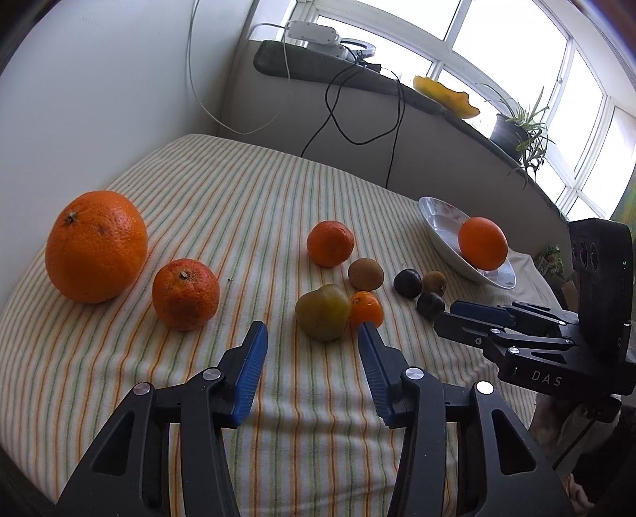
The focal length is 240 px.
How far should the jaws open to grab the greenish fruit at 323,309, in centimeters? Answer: Something like 3.2 centimeters.
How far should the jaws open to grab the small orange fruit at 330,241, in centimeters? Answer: Something like 3.7 centimeters.
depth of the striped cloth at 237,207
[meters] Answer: Somewhere near 0.216 meters.
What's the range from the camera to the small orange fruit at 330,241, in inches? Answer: The camera is 7.2 inches from the small orange fruit at 330,241.
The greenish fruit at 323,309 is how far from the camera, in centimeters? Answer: Close to 13.2 centimeters.
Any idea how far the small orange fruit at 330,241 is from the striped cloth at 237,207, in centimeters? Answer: About 9.7 centimeters, straight-line.
